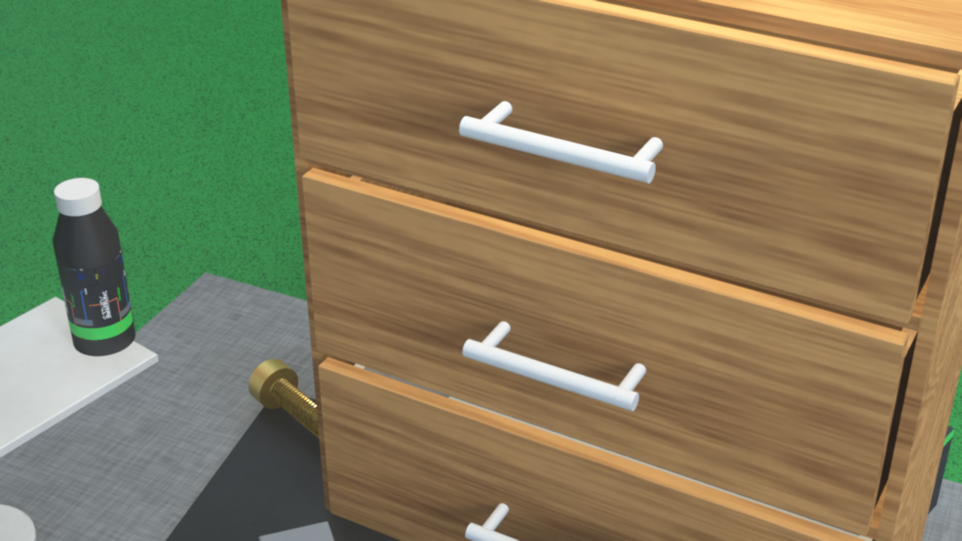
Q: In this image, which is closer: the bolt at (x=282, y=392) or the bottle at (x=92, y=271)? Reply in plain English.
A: Comparing how far the bolt at (x=282, y=392) and the bottle at (x=92, y=271) are from the camera, the nearer is the bottle.
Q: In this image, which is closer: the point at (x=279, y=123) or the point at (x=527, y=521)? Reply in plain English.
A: Comparing how far the point at (x=279, y=123) and the point at (x=527, y=521) are from the camera, the nearer is the point at (x=527, y=521).
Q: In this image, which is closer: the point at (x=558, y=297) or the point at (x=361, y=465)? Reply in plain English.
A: Comparing how far the point at (x=558, y=297) and the point at (x=361, y=465) are from the camera, the nearer is the point at (x=558, y=297).
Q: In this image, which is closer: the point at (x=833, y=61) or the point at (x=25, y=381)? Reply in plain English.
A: Comparing how far the point at (x=833, y=61) and the point at (x=25, y=381) are from the camera, the nearer is the point at (x=833, y=61).
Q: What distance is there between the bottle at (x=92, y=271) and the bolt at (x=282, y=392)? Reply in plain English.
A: Measured in 3D, the distance from the bottle at (x=92, y=271) to the bolt at (x=282, y=392) is 0.217 m.
